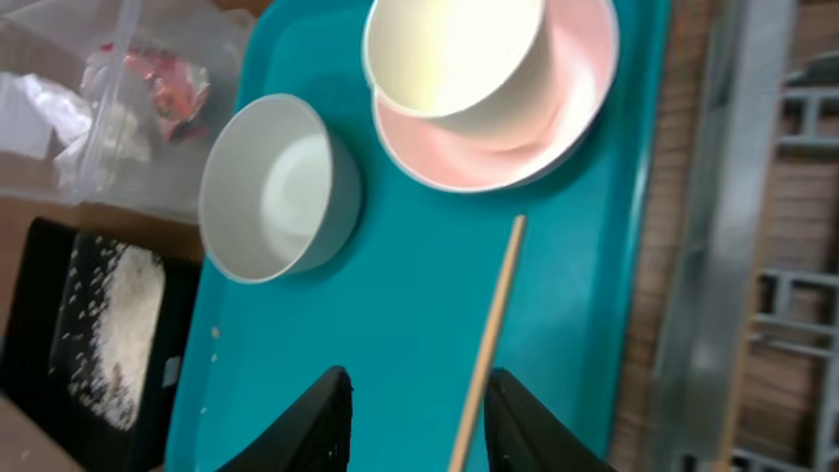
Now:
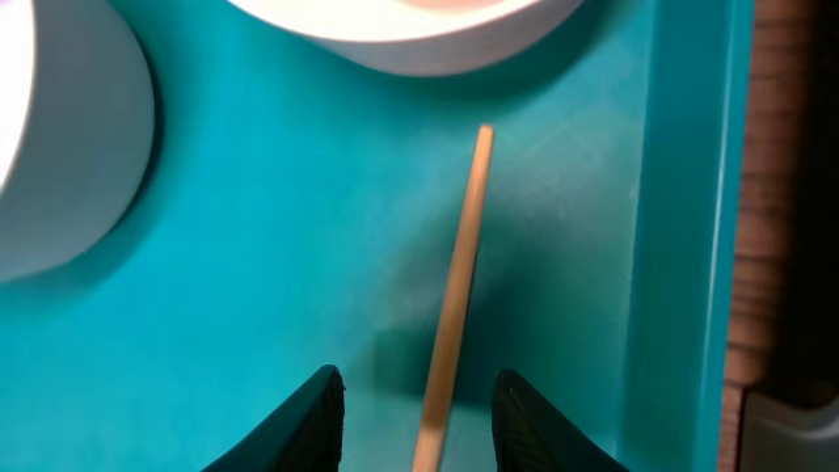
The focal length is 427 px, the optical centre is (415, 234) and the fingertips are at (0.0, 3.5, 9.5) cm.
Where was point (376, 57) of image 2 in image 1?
[463, 195]
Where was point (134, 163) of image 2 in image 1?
[351, 219]
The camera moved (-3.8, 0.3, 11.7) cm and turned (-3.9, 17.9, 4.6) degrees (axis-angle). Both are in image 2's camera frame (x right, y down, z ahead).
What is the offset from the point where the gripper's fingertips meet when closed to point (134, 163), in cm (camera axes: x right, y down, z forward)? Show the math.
Same point in image 1: (351, 219)
Lens distortion: small
With the camera's turn undone = (351, 219) rotated by (3.9, -17.9, -4.6) degrees = (200, 198)
Shift in x = 200 - 134 = 66 px
Pixels from centre = 200 - 415 = -215 px
Depth = (focal length * move right - pixels from centre * move ahead) / shift = (427 * (-3.8) - (-215) * 11.7) / 66 = (-1622.6 - (-2515.5)) / 66 = 892.9 / 66 = 13.5 cm
Right of the camera ≈ -9.0 cm
Down from the camera ≈ -2.3 cm
Offset = (right, down, depth) - fingertips = (-9.0, -2.3, 13.5) - (0.0, 3.5, 9.5) = (-9.0, -5.8, 4.0) cm
Is that point where the fingertips would close? no
